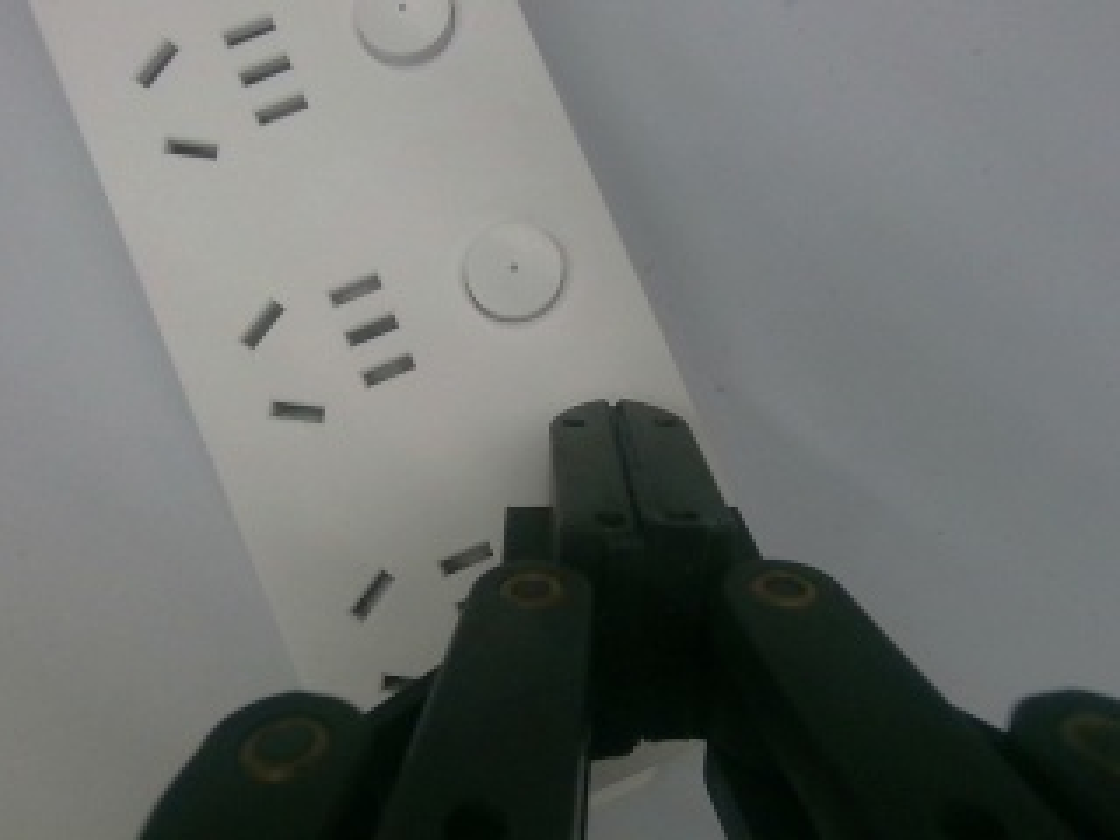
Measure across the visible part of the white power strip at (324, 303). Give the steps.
True size: about 6.5 cm
Edge pixels: (175, 363), (597, 195)
Size in pixels = sqrt((597 - 175)^2 + (363 - 195)^2) = 454 px
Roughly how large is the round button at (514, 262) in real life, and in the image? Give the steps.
True size: about 1.3 cm
Edge pixels: (514, 225), (514, 320)
Size in pixels = 320 - 225 = 95 px
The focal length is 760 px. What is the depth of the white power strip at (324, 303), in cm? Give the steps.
Depth = focal length * true size / size in pixels = 760 * 6.5 / 454 = 10.9 cm
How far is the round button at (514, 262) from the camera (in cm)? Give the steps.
Depth = focal length * true size / size in pixels = 760 * 1.3 / 95 = 10.4 cm
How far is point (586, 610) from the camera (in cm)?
6.7
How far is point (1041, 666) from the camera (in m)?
0.139
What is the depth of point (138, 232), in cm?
10.9
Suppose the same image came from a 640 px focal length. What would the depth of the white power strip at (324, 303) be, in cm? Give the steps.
Depth = focal length * true size / size in pixels = 640 * 6.5 / 454 = 9.2 cm
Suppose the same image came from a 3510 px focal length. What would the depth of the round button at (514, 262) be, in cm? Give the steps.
Depth = focal length * true size / size in pixels = 3510 * 1.3 / 95 = 48.0 cm
